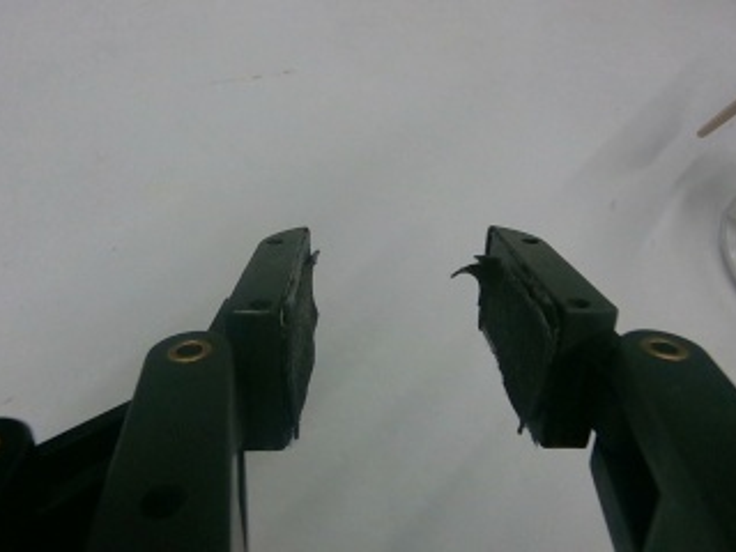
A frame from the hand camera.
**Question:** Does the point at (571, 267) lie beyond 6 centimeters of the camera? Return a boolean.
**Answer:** true

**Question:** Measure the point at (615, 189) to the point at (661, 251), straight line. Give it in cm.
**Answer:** approximately 3.3 centimeters

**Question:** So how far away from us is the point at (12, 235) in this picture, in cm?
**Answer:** approximately 17.7 centimeters

